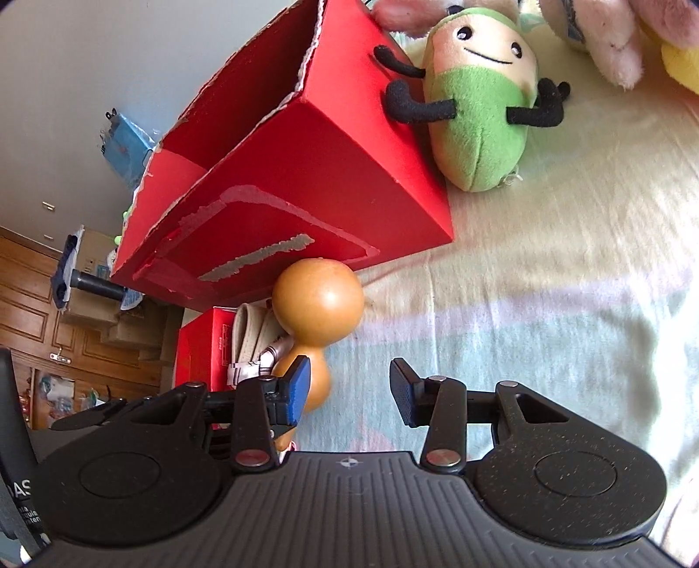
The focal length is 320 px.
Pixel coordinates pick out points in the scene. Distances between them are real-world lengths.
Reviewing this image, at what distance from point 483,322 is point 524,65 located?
149mm

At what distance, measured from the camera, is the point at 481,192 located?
0.618 feet

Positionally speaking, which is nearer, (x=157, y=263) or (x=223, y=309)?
(x=157, y=263)

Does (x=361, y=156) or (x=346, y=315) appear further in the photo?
(x=346, y=315)

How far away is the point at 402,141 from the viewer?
16.2cm

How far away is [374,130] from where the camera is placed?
13.6cm

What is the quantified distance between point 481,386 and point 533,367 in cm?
3.1

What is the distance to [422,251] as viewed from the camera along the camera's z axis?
20.4 cm

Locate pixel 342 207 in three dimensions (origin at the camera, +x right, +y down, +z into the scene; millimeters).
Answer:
(-3, -39, 163)

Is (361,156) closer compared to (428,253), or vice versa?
(361,156)

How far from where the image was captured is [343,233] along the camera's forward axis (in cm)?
18.6

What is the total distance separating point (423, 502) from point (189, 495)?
0.040 m

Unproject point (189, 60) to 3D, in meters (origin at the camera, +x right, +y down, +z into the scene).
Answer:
(-0.340, -0.479, 0.517)

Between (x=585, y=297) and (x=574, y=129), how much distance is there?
108mm

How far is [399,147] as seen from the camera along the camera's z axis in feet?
0.515

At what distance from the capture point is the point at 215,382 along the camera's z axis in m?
0.245

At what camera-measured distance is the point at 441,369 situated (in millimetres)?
178

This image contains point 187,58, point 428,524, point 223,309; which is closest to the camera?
point 428,524

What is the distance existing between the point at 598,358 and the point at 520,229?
0.084 meters

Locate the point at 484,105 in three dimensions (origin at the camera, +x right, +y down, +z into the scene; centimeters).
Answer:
(7.0, -9.3, 14.1)

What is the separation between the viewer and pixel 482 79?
0.445ft

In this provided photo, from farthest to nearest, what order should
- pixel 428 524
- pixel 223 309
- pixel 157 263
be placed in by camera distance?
pixel 223 309
pixel 157 263
pixel 428 524

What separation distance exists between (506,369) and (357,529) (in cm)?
13.9
